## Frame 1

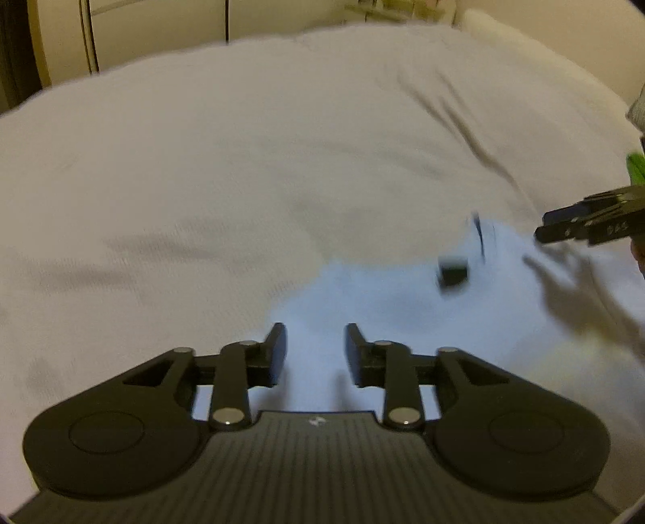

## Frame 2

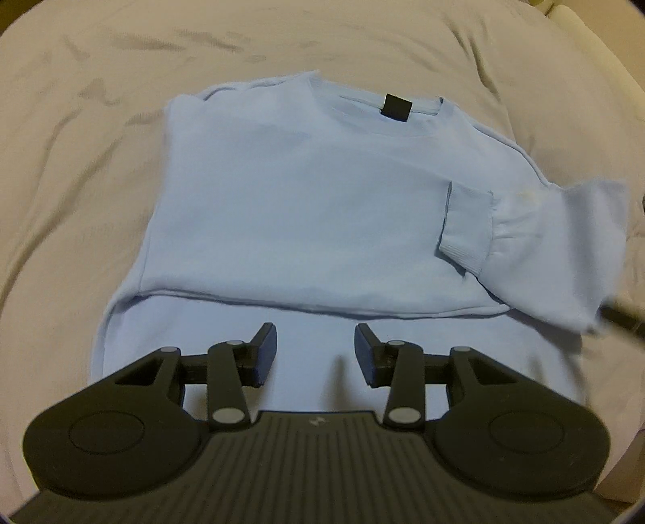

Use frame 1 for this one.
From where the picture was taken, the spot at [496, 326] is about 21.0 centimeters away.
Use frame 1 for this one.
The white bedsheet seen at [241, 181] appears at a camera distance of 29.7 centimeters.
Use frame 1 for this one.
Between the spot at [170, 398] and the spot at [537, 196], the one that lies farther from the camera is the spot at [537, 196].
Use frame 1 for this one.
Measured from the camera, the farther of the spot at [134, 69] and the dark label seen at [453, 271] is the spot at [134, 69].
